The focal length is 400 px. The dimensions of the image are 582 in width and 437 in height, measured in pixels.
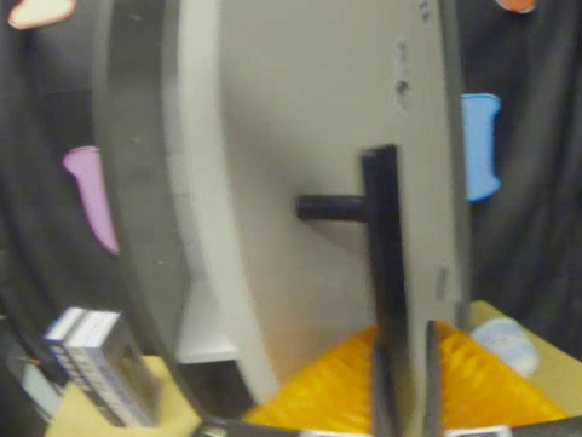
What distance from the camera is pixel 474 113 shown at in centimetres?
85.7

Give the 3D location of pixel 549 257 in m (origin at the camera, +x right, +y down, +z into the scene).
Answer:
(0.773, 0.161, 1.023)

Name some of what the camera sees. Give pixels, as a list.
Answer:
- cabinet door (309, 119)

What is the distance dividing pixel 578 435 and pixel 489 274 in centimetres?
107.1

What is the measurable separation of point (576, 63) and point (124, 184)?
1184 millimetres

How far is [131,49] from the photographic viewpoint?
1.326 feet

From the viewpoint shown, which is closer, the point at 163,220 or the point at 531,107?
the point at 163,220

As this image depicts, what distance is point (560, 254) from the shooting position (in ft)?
3.372

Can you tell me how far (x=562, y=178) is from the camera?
0.939 m

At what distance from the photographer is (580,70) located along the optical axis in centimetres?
85.2

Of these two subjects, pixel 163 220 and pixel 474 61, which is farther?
pixel 474 61

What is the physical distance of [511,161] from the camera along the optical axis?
93.3cm

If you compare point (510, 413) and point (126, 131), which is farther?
point (126, 131)

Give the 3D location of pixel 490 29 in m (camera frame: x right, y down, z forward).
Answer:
(0.489, -0.562, 0.817)

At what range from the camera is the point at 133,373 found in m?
0.652

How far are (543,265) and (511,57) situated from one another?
730 millimetres

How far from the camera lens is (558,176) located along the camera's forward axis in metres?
0.938

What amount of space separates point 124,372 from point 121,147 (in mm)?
477
